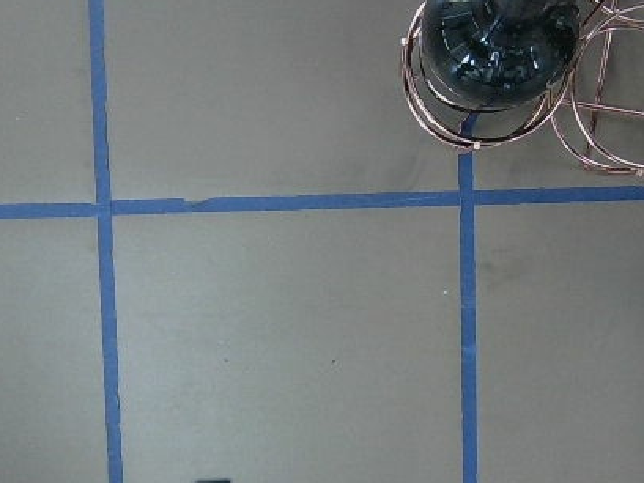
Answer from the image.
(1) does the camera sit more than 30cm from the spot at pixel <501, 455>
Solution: Yes
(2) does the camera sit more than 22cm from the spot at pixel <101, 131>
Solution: Yes
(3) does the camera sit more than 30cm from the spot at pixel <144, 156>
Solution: Yes
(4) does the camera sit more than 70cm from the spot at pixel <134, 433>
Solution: No
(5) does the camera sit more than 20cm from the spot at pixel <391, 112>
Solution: Yes
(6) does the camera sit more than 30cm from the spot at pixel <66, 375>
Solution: Yes
